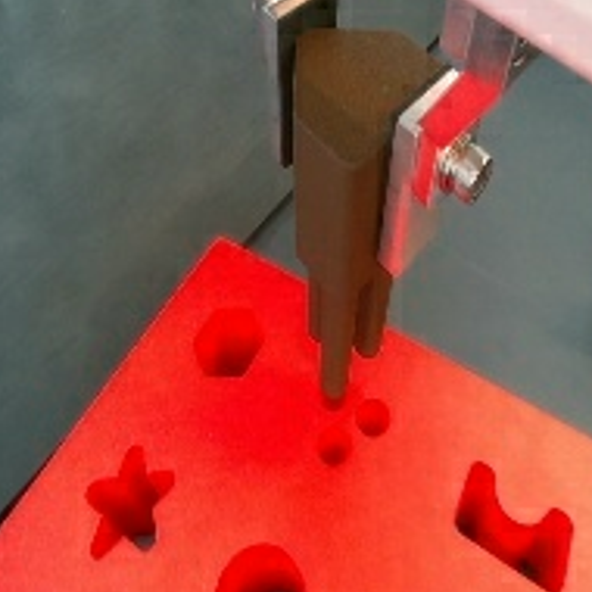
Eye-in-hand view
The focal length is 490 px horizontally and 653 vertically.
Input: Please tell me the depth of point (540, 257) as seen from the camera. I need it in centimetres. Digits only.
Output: 32.2
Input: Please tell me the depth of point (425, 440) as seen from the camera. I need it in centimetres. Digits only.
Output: 21.1
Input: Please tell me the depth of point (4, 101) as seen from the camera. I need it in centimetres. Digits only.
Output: 27.1
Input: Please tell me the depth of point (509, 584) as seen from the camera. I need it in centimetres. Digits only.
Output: 17.9
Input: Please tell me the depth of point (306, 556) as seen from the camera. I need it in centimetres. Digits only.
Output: 19.2
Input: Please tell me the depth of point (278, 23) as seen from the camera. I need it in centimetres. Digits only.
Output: 12.0
